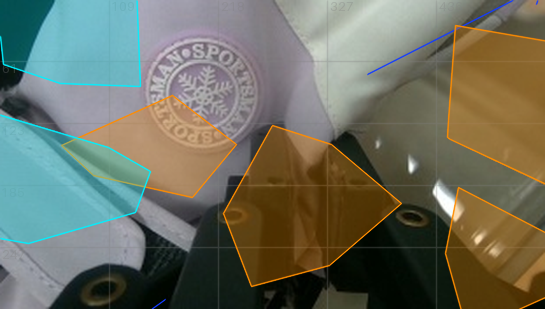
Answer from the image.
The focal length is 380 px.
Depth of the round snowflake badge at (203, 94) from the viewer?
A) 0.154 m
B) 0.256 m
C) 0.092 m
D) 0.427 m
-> C
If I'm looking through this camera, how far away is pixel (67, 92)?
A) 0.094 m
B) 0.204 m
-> A
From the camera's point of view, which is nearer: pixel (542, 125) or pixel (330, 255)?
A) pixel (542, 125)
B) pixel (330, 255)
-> B
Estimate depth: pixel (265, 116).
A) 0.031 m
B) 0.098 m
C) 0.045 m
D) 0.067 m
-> B
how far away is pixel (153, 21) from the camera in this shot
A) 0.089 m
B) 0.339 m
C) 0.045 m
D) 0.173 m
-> A
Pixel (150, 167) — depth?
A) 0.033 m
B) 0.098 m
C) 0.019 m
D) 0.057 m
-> B
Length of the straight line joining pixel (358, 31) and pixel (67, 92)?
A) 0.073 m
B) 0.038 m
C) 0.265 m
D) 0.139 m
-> A
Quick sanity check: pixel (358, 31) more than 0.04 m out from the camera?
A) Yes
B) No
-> A
